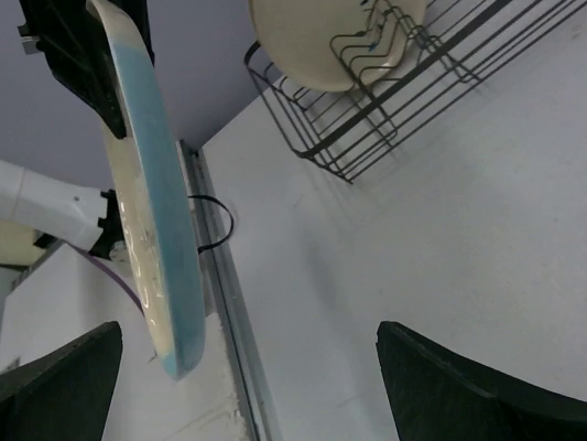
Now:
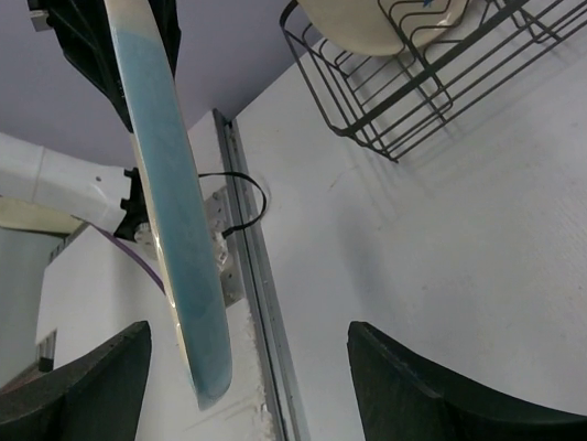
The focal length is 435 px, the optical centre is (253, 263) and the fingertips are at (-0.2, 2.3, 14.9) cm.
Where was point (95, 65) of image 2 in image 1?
[82, 84]
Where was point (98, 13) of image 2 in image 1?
[90, 37]
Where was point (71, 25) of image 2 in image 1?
[61, 48]
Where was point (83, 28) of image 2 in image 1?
[74, 49]
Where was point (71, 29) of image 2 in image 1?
[60, 51]
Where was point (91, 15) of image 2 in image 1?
[83, 40]
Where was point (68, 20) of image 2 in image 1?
[59, 43]
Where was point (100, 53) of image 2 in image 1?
[91, 70]
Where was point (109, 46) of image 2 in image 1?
[101, 63]
